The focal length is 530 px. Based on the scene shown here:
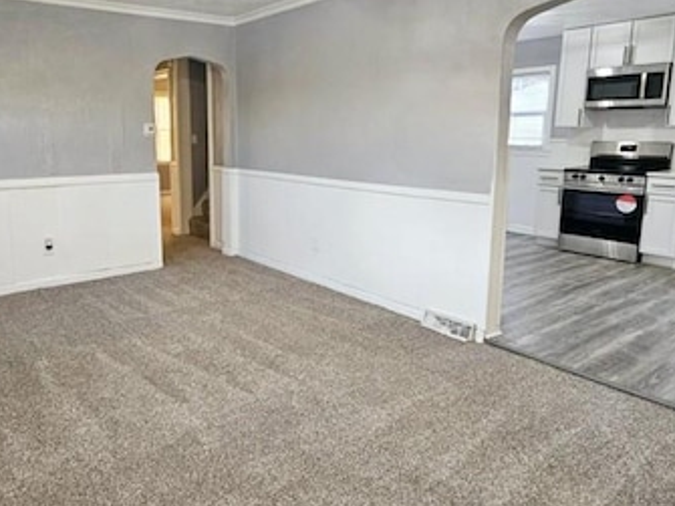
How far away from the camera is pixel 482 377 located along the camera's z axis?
10.6 ft

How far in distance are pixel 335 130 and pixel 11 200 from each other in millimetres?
2828

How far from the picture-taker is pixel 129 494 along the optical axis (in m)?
2.08

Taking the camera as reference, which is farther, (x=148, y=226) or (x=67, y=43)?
(x=148, y=226)

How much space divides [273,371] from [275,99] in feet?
9.29

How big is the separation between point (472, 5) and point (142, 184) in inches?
128

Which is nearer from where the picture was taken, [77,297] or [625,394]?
[625,394]

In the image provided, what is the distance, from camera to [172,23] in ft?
15.7

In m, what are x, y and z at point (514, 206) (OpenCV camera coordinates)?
(2.27, -0.66, 7.40)

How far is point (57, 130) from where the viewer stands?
4.32 m

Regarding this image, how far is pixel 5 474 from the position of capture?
2.12 metres

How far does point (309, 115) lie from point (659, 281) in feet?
11.6

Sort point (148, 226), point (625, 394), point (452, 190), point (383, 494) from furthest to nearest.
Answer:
point (148, 226)
point (452, 190)
point (625, 394)
point (383, 494)

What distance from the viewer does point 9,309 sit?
154 inches

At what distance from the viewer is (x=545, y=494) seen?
90.7 inches

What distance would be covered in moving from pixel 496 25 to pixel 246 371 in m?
2.59

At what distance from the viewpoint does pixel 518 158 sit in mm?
7230

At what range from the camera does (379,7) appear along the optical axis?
393 cm

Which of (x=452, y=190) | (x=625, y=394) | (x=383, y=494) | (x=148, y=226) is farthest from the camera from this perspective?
(x=148, y=226)

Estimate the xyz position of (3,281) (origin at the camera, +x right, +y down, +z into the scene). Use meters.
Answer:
(-2.88, 0.23, 4.25)

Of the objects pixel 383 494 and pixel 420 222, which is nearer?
pixel 383 494

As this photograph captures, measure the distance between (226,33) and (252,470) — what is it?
4.37 meters

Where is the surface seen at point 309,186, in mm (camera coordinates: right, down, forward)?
(-292, -629, 4840)
